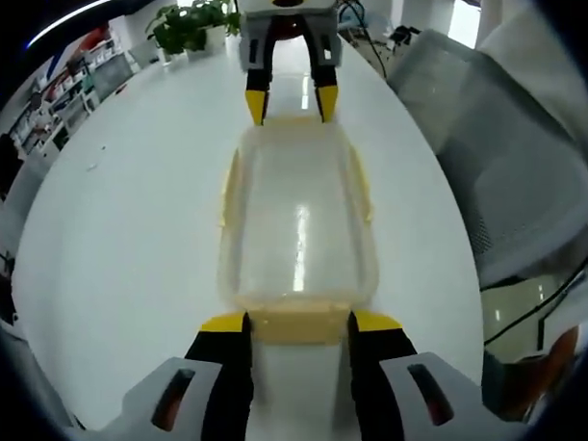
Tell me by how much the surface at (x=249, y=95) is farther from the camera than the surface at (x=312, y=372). 6.3 centimetres
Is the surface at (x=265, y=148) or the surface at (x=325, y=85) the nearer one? The surface at (x=325, y=85)
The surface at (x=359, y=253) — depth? 15.3 centimetres
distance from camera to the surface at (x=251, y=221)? 16.8 centimetres
